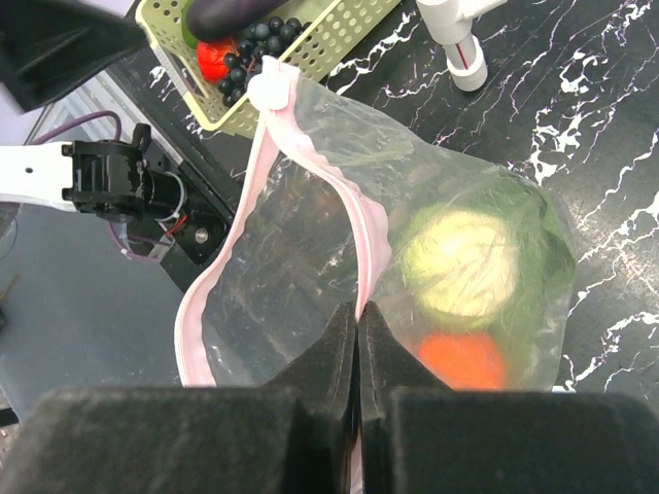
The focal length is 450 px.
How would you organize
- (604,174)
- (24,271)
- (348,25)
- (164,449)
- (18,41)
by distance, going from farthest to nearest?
(24,271)
(348,25)
(604,174)
(18,41)
(164,449)

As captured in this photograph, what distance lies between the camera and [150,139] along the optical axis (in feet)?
1.99

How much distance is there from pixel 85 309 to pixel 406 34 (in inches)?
23.01

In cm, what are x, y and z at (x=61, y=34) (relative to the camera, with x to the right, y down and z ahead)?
(-14.4, -11.5, 25.2)

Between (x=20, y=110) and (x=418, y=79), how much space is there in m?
0.36

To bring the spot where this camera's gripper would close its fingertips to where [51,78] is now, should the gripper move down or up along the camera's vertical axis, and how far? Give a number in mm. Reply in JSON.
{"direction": "up", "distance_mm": 115}

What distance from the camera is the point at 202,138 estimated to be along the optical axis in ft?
2.00

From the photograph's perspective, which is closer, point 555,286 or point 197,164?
point 555,286

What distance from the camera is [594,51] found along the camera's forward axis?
40.0 cm

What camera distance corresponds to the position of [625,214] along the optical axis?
1.248ft

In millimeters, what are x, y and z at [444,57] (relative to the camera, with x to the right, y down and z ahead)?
(122, -201, 465)

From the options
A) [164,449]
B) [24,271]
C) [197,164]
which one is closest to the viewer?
[164,449]

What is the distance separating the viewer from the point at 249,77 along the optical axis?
0.52m

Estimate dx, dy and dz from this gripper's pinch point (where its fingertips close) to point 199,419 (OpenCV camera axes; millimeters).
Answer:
(-19, -8, -115)

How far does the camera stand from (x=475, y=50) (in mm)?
388

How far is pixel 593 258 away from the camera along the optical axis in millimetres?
390

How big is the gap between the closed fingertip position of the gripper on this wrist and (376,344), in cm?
4.5

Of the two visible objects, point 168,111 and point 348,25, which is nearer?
point 348,25

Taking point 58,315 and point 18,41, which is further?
point 58,315

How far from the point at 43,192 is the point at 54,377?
0.39 m

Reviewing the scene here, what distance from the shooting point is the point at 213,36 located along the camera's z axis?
50.8cm

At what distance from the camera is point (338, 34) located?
0.47 metres

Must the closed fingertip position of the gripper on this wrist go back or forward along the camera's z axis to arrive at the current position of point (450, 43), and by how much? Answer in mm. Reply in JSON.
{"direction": "forward", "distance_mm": 198}

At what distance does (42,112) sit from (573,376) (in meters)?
0.85

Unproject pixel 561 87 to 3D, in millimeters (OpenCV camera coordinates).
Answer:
(223, -153, 411)

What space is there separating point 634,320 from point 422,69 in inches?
12.75

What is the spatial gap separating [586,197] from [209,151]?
452 millimetres
